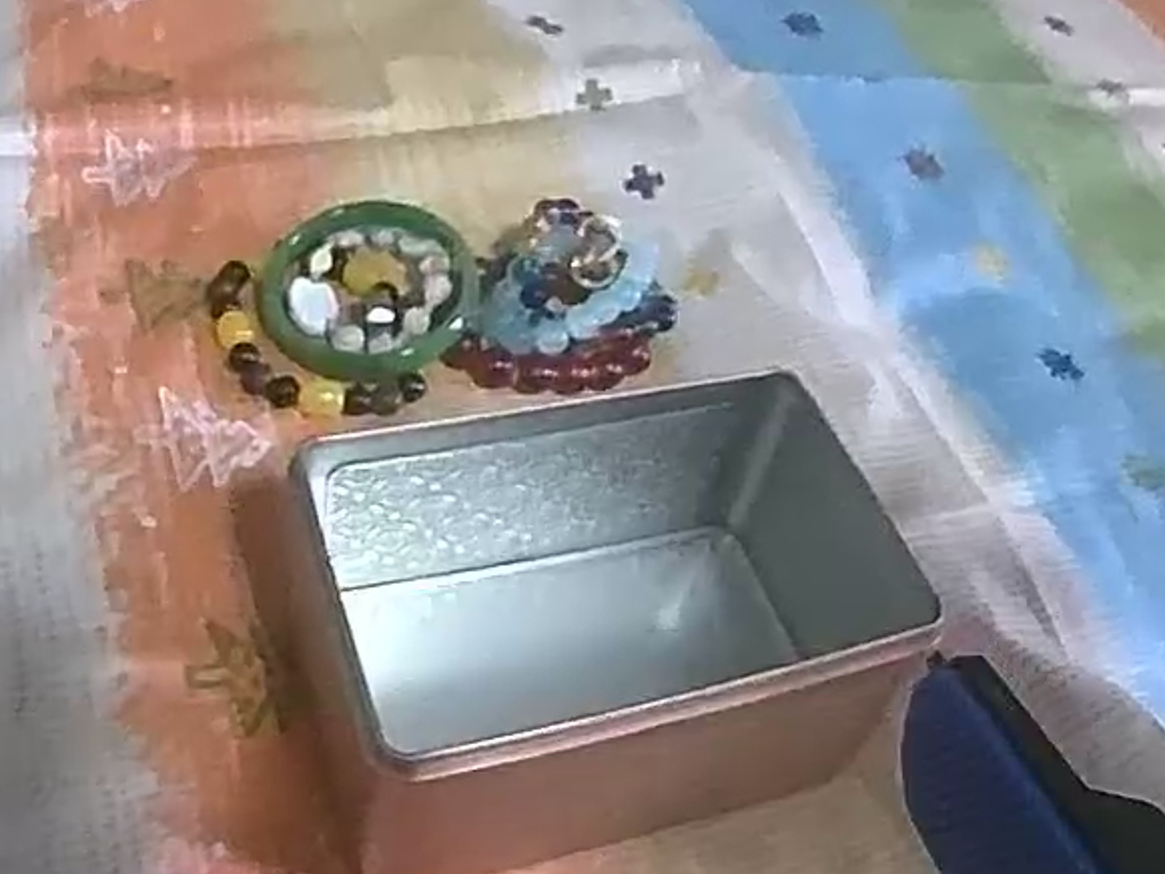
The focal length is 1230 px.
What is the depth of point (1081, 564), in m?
0.361
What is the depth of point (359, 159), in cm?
47.4
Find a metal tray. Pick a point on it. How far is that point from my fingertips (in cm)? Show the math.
Where the fingertips would meet: at (401, 652), depth: about 13.1 cm
Metal tray: at (564, 624), depth: about 33.5 cm
Ahead = object depth - fingertip depth = 33.5 - 13.1 = 20.4 cm
Right of the fingertips: about 4.5 cm
Down from the fingertips: about 4.7 cm
Straight-line distance = sqrt(ahead^2 + right^2 + down^2) = sqrt(20.4^2 + 4.5^2 + 4.7^2) = 21.4 cm
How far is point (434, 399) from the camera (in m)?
0.402
